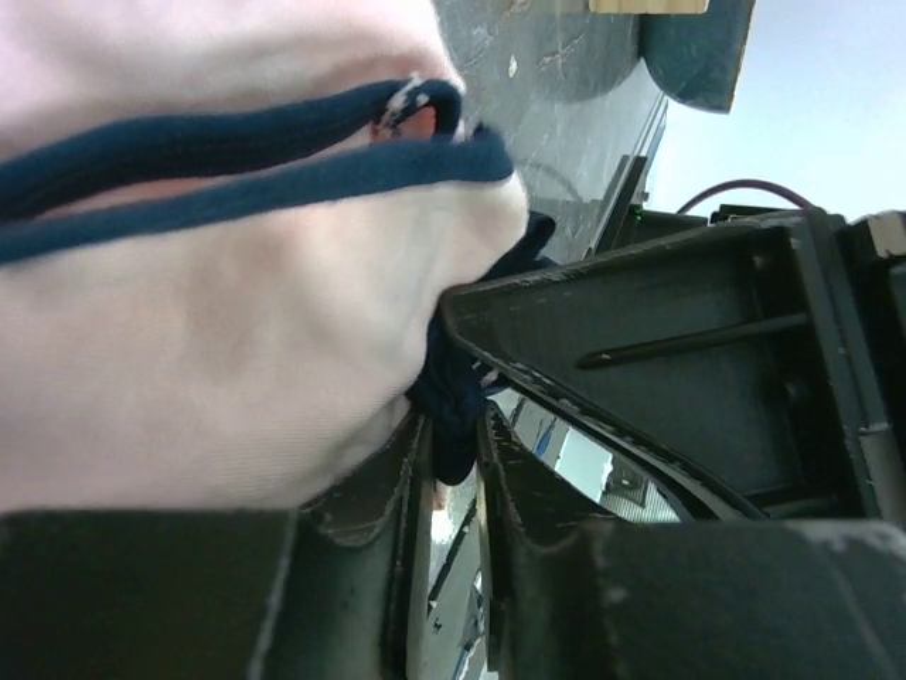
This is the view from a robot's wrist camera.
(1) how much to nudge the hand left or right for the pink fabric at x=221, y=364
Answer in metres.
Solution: Left: 0.034 metres.
